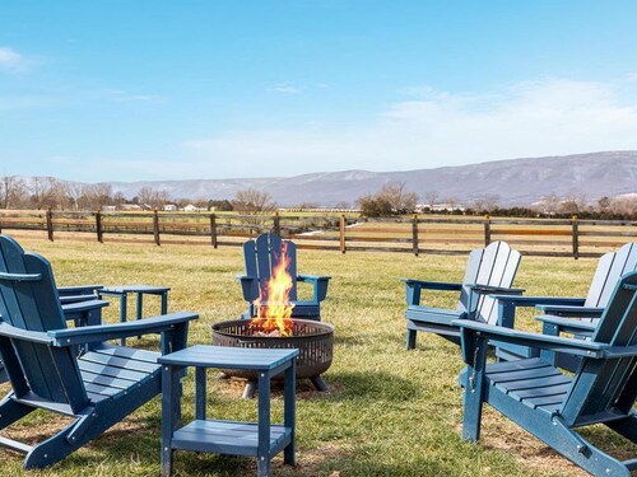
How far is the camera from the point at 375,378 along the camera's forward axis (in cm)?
508

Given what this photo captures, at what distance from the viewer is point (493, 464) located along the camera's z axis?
3.45 m

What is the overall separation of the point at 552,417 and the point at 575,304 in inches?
74.0

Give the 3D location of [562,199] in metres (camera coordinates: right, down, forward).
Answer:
(11.93, -1.95, 33.79)

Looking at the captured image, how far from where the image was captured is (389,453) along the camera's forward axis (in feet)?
11.7

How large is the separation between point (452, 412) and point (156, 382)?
1855mm

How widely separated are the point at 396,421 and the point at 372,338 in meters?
2.41

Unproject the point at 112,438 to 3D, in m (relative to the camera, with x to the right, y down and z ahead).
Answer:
(-1.14, 1.10, 3.73)

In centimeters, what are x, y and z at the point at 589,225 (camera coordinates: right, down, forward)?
(653, -32, 1671)

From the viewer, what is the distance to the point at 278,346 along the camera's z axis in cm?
436

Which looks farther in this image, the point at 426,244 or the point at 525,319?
the point at 426,244

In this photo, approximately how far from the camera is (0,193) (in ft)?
152

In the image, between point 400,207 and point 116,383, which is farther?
point 400,207

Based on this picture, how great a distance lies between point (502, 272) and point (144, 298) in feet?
16.3

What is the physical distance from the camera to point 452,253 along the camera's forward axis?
54.2ft

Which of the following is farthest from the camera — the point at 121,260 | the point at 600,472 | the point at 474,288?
the point at 121,260

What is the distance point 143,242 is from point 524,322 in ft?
45.2

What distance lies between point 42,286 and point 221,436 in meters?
1.11

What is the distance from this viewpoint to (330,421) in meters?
4.07

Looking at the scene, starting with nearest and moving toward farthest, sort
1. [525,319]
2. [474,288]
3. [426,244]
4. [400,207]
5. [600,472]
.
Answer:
1. [600,472]
2. [474,288]
3. [525,319]
4. [426,244]
5. [400,207]

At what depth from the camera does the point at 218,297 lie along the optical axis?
9.02 m

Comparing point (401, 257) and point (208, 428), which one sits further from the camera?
point (401, 257)

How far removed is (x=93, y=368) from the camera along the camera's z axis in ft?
12.4
